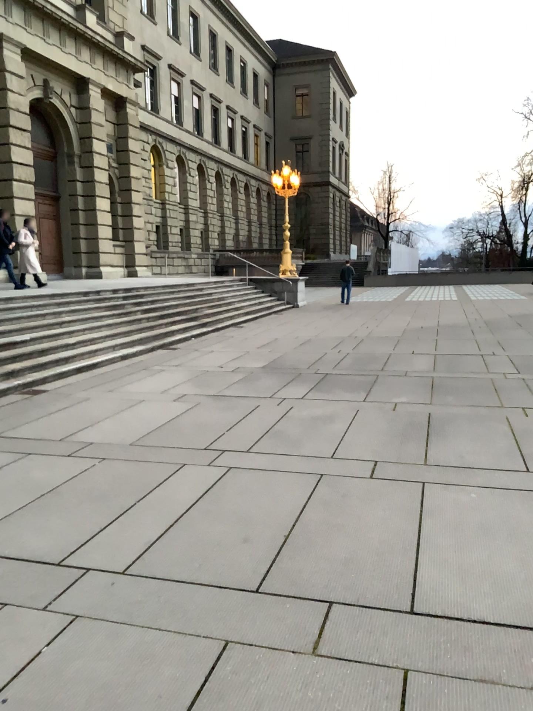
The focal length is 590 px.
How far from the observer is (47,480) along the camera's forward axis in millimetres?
4523

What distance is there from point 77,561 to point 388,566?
168cm

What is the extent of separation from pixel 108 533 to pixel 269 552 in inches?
39.8

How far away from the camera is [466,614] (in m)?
2.68

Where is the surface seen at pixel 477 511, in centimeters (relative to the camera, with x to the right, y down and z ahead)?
(135, 104, 377)

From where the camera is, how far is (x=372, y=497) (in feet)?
13.3

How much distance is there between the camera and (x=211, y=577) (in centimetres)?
304

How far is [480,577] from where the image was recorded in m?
2.98

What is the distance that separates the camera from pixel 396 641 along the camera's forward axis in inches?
98.2

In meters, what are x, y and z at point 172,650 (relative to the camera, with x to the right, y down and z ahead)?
(-0.39, 1.26, 2.47)

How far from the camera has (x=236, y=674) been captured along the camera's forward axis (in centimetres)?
232

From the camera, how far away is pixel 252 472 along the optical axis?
4621mm

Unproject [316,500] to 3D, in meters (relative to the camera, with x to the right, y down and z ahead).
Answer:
(0.35, 1.04, 4.04)

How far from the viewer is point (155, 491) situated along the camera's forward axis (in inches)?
167

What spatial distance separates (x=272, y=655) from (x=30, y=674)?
3.17ft
